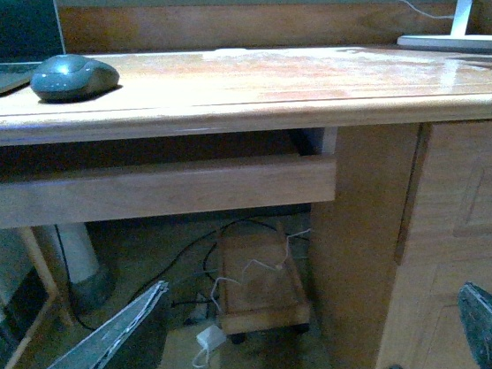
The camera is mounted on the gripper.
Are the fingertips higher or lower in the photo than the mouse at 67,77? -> Lower.
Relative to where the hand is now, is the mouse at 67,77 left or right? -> Left.
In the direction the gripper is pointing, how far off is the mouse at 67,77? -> Approximately 26.5 cm.
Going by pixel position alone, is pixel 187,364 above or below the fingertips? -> Below.
